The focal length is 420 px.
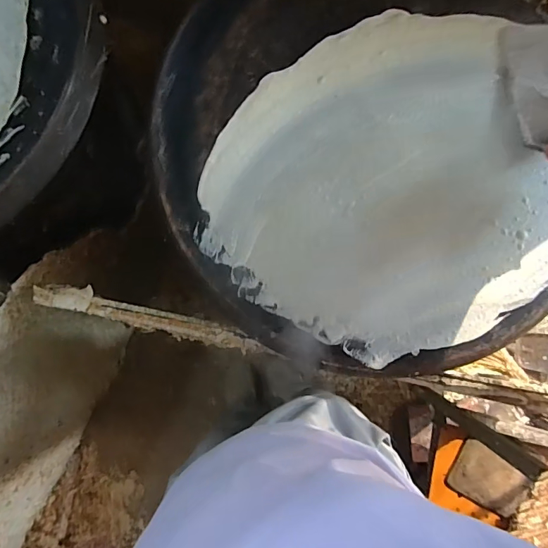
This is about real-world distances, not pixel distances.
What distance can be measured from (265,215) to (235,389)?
832mm

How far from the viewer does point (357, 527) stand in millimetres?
236

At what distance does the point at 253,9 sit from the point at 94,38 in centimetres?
22.6

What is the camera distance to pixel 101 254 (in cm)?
86.6

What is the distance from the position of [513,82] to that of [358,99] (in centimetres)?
21.0

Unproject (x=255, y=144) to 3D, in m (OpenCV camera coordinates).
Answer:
(-0.024, -0.172, 0.551)

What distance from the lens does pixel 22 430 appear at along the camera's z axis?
2.808 ft

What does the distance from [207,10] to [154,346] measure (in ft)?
3.102

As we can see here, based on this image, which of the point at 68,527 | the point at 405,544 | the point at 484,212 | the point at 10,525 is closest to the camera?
the point at 405,544

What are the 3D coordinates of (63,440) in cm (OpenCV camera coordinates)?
(-51.9, 41.1, 107.4)

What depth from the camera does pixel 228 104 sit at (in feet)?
1.833

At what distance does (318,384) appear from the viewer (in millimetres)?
1253

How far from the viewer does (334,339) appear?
21.11 inches

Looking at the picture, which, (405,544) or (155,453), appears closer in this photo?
(405,544)

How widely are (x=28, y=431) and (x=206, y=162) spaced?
0.697m

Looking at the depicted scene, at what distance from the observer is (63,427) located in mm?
1046

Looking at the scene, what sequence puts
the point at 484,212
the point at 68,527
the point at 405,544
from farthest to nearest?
the point at 68,527
the point at 484,212
the point at 405,544

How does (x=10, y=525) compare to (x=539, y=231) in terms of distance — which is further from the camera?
(x=10, y=525)

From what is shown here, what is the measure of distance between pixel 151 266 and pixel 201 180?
777 millimetres

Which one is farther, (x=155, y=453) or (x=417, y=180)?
(x=155, y=453)

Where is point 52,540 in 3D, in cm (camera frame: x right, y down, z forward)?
(-57.8, 69.7, 114.4)

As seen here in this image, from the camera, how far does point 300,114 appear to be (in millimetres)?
551

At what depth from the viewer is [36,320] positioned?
750mm
